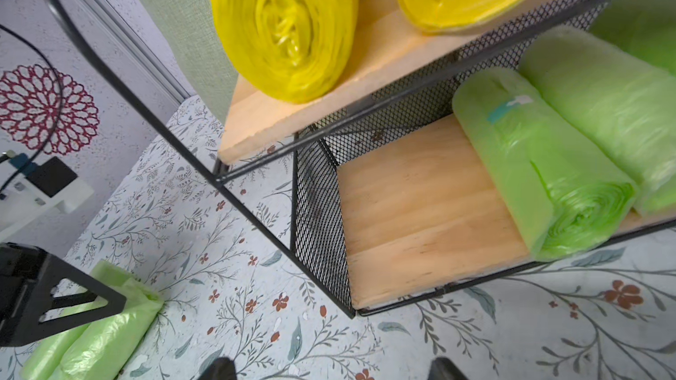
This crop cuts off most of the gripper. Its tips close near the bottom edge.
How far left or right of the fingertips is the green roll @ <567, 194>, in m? 0.120 m to the right
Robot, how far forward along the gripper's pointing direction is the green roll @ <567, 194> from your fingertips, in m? ~0.077 m
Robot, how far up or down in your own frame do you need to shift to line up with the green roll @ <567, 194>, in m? 0.025 m up
